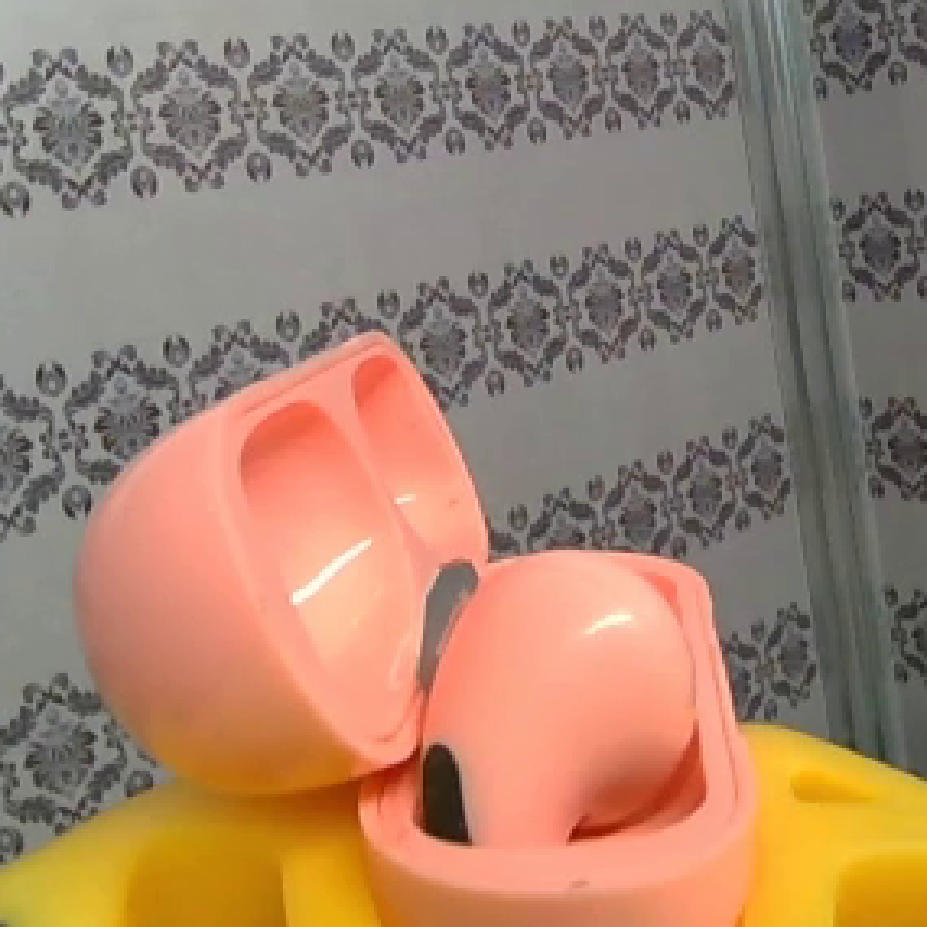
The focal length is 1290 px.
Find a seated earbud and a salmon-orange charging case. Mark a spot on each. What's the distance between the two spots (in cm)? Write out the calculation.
Seated earbud: at (561, 697), depth ≈ 6.7 cm
Salmon-orange charging case: at (265, 557), depth ≈ 6.2 cm
Difference across the image ≈ 1.7 cm
Depth difference = 6.7 - 6.2 = 0.5 cm
Straight-line distance = sqrt(difference across the image^2 + depth difference^2) = sqrt(1.7^2 + 0.5^2) = 1.8 cm
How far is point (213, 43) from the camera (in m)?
0.614
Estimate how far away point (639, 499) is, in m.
0.786
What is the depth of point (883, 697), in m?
0.886
